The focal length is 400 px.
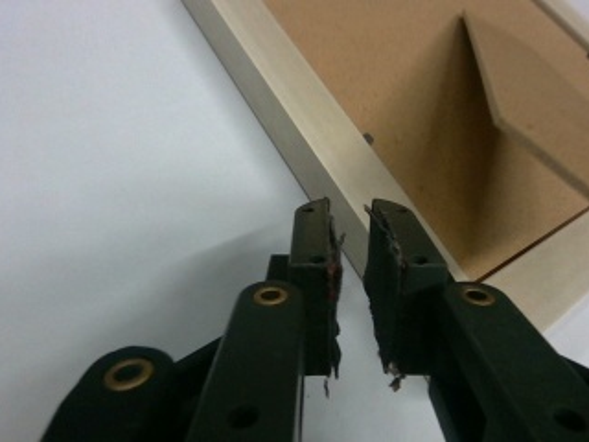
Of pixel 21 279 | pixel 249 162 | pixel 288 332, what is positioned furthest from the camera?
pixel 249 162

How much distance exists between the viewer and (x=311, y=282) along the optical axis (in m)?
0.075

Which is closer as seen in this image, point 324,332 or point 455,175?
point 324,332

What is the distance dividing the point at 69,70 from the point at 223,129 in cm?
6.0

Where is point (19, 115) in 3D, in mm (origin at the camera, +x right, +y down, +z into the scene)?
(-92, -35, 137)

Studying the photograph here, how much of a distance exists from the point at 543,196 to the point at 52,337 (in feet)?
0.604

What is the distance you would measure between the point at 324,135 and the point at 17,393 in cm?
11.4

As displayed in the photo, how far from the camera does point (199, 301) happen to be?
0.398 feet

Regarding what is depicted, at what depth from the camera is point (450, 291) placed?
0.235 feet

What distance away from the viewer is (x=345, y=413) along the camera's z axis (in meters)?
0.115

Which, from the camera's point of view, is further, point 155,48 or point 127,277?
point 155,48

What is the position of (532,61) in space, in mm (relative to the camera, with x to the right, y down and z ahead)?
(106, -71, 172)

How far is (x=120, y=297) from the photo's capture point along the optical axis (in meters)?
0.116

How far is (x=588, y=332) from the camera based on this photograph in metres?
0.152

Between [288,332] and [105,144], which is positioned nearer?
[288,332]

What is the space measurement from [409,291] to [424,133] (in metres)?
0.110

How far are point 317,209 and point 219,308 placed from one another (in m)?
0.047

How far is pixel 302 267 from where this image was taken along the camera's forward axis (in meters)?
0.075

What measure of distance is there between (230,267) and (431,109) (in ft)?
0.377

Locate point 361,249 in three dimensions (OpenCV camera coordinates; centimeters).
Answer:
(2.1, 0.9, 12.2)

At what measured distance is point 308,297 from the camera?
0.076 metres

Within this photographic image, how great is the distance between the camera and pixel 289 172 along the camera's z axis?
15.5cm

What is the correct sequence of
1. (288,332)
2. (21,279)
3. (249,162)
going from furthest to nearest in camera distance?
(249,162) > (21,279) > (288,332)
